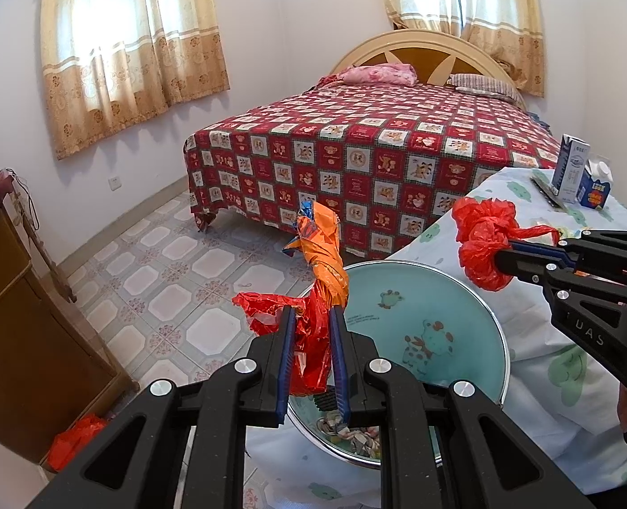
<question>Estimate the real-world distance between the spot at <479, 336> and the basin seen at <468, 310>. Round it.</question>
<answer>approx. 3 centimeters</answer>
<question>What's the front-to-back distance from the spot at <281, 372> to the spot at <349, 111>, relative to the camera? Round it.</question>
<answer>approx. 95 centimeters</answer>
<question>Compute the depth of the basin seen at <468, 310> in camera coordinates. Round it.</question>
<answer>approx. 26 centimeters</answer>
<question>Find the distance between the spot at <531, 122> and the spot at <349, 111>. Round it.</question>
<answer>approx. 102 centimeters</answer>
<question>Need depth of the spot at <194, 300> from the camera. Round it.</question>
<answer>approx. 110 centimeters</answer>
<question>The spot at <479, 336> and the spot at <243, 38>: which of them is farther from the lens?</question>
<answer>the spot at <243, 38></answer>
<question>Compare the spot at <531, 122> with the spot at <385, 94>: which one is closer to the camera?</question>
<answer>the spot at <531, 122></answer>
